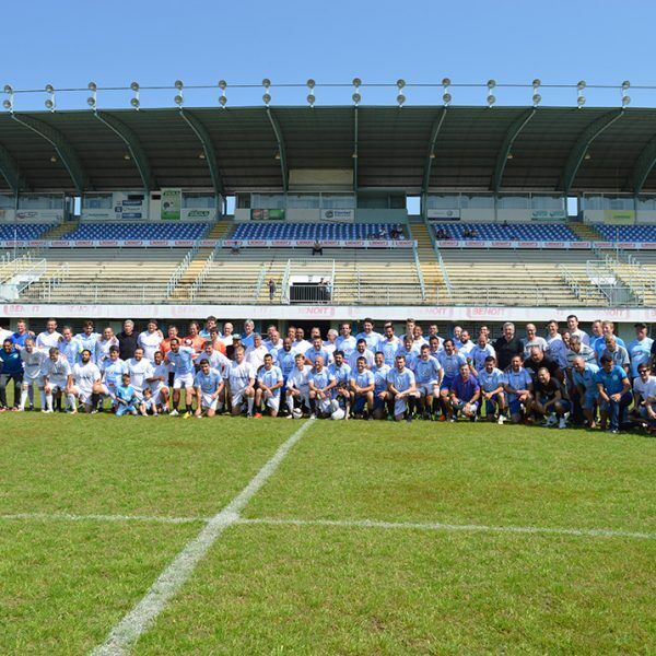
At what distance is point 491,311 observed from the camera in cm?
2669

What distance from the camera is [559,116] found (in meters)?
30.6

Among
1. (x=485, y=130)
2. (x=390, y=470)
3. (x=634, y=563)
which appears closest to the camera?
(x=634, y=563)

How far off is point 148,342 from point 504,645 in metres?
11.0

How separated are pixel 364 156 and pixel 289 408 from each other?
25.8m

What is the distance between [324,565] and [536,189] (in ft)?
118

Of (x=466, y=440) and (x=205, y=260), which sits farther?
(x=205, y=260)

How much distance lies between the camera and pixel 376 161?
34.8 meters

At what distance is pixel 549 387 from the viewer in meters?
10.9

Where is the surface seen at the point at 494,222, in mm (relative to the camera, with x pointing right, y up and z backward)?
(9822, 6216, -35750)

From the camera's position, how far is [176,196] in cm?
3681

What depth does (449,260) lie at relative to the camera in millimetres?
32125

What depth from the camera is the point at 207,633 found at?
9.70 feet

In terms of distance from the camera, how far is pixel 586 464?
7.12m

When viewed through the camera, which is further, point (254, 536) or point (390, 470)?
point (390, 470)

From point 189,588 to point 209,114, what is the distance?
30.4 m

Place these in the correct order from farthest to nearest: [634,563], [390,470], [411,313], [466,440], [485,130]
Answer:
[485,130]
[411,313]
[466,440]
[390,470]
[634,563]

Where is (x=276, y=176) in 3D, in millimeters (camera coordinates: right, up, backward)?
(-3076, 8968, -35938)

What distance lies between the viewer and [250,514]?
193 inches

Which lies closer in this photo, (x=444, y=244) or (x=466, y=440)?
(x=466, y=440)

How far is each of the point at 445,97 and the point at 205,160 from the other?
45.7 feet

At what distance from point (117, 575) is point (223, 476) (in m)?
2.64

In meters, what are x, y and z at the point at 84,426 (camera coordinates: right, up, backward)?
(-3.87, -1.57, -9.66)
